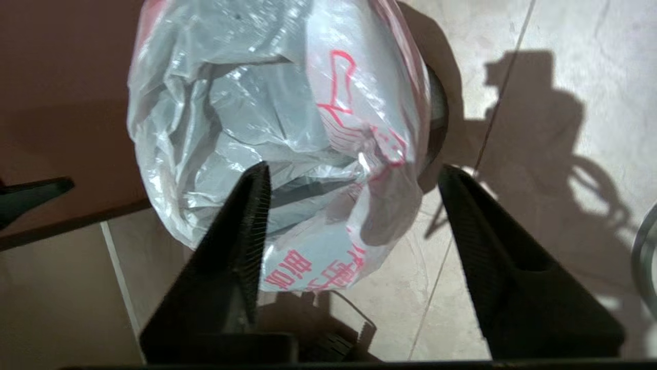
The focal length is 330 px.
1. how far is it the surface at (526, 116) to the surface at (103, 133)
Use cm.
Best guess: 68.8 cm.
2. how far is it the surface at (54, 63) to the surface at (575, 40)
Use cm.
Best guess: 71.4 cm.
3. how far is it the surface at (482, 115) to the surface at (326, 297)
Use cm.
Best guess: 39.0 cm.
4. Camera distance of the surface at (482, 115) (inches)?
It's 15.5 in away.
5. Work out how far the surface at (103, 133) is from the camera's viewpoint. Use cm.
The depth is 60.6 cm.
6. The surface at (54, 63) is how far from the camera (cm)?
I'd say 51.5 cm.
